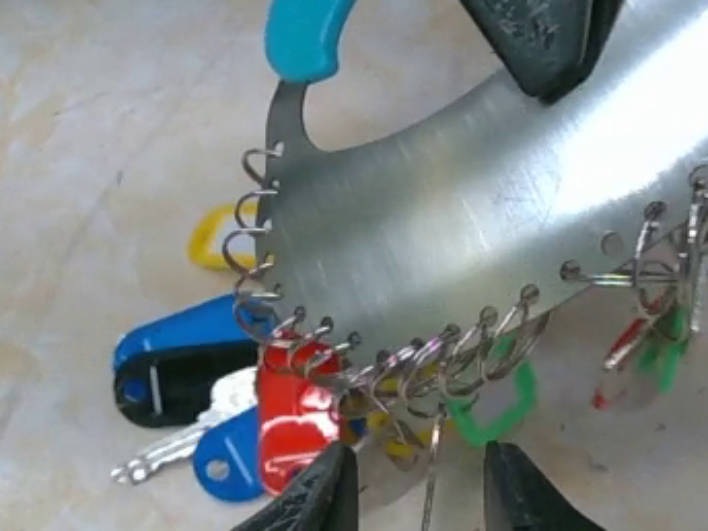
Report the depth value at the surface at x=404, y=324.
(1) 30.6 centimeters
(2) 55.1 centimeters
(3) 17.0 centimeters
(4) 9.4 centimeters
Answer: 3
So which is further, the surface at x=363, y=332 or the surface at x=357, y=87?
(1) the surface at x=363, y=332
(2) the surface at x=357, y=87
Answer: 2
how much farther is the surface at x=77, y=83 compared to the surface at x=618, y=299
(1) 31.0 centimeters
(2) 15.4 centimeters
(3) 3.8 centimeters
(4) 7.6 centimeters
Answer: 4
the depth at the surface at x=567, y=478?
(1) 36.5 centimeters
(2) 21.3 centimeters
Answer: 2
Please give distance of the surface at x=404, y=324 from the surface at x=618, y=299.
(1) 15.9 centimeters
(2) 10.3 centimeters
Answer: 2
